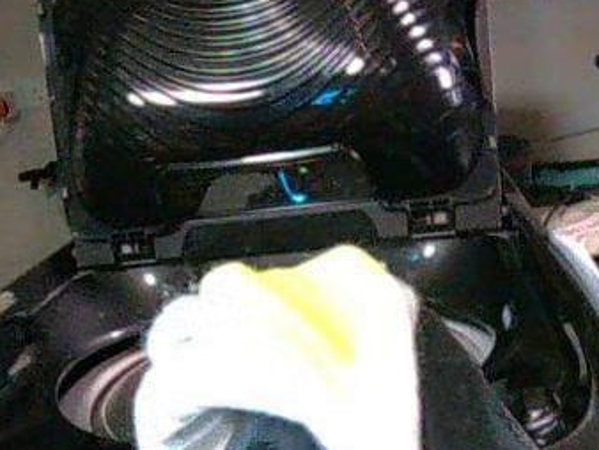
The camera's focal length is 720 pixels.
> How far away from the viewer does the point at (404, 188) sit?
78.4 centimeters.
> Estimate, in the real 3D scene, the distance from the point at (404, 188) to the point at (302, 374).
72.5 centimeters.
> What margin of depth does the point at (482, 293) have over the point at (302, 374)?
63.6 centimeters.
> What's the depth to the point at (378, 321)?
7.7 centimeters.
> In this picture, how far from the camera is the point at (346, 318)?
7.7 centimeters.
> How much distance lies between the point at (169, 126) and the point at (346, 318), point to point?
71.9 centimeters.
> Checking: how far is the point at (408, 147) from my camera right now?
76.1 centimeters.
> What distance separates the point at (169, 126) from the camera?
77.3 centimeters.
